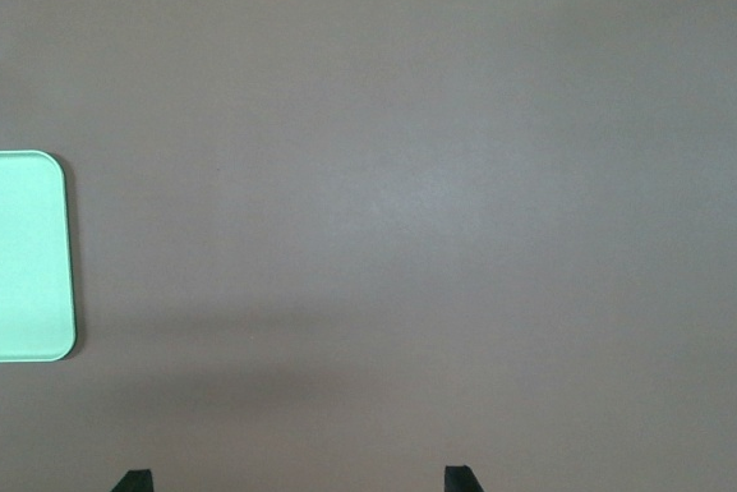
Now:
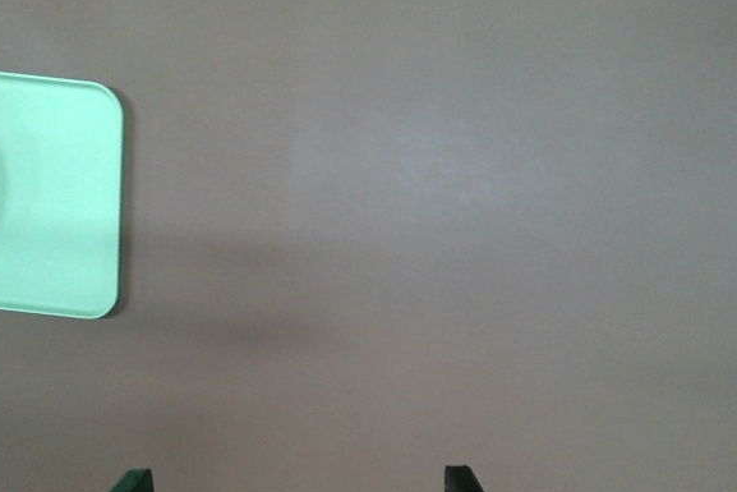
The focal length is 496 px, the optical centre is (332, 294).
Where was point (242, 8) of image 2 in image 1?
[154, 71]
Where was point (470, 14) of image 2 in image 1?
[352, 51]
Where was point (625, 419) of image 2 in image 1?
[555, 393]
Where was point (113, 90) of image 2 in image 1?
[51, 154]
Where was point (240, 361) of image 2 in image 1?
[191, 383]
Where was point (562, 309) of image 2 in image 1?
[478, 297]
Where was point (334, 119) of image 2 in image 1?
[246, 155]
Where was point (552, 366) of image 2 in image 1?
[478, 351]
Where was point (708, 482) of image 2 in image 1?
[643, 443]
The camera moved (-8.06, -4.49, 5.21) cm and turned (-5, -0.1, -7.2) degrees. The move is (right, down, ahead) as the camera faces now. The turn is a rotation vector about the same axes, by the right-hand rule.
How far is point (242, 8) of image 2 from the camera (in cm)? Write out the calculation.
Same point in image 1: (154, 71)
Lens distortion: small
With the camera's turn undone = (154, 71) rotated by (5, 0.1, 7.2) degrees = (180, -5)
Parallax in x = 180 - 242 = -62 px
Pixels from centre = 180 - 332 = -152 px
Depth = (focal length * move right - pixels from centre * move ahead) / parallax = (496 * (-8.06) - (-152) * 5.21) / (-62) = (-3997.76 - (-791.92)) / (-62) = -3205.84 / (-62) = 51.7 cm
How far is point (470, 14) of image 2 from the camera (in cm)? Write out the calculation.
Same point in image 1: (352, 51)
Lens distortion: small
With the camera's turn undone = (352, 51) rotated by (5, 0.1, 7.2) degrees = (388, 0)
Parallax in x = 388 - 470 = -82 px
Pixels from centre = 388 - 332 = 56 px
Depth = (focal length * move right - pixels from centre * move ahead) / parallax = (496 * (-8.06) - 56 * 5.21) / (-82) = (-3997.76 - 291.76) / (-82) = -4289.52 / (-82) = 52.3 cm
